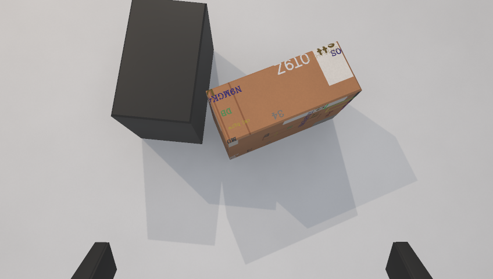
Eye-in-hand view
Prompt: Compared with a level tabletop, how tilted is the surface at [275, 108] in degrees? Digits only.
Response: 0

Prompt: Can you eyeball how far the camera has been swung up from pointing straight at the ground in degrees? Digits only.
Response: 12

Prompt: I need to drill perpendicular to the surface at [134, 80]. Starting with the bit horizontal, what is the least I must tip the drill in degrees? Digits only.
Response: 90

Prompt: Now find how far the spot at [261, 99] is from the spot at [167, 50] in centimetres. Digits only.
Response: 5.0

